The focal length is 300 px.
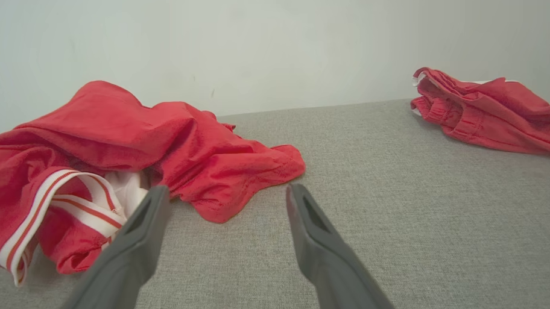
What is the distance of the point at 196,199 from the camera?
0.791ft

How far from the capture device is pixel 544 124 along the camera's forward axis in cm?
30.3

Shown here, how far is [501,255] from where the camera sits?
0.202 m

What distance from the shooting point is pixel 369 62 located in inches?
23.59

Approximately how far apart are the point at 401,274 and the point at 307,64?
47.8cm

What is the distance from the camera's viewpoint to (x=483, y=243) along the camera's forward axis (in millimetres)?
211

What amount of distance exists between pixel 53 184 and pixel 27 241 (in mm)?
42

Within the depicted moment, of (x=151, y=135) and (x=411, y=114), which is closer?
(x=151, y=135)

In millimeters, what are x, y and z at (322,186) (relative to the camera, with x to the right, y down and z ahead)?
(42, 29, 272)

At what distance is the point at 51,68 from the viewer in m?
0.587

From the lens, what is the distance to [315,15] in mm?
562

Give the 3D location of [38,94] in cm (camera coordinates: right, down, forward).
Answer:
(-53.0, -13.8, 60.9)

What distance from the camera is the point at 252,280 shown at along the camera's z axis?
7.57 inches

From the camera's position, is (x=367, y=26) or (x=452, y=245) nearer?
(x=452, y=245)

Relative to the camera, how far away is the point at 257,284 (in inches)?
7.47

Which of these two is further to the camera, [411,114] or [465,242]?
[411,114]

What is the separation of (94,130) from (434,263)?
0.259m

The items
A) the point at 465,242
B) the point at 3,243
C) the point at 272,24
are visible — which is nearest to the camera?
the point at 3,243

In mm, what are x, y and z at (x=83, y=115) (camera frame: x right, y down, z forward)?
(-150, -32, 218)

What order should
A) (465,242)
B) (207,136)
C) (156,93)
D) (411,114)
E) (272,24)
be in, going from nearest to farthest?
(465,242), (207,136), (411,114), (272,24), (156,93)

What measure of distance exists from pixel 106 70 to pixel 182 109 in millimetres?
457

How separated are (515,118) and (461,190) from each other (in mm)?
101

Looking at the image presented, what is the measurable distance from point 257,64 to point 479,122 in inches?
15.60
